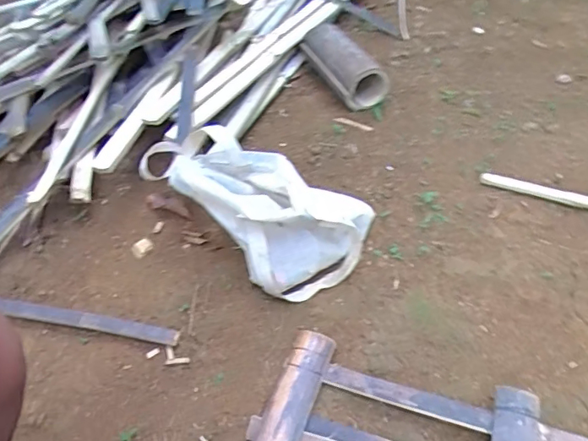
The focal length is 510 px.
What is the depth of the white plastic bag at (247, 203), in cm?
85.3
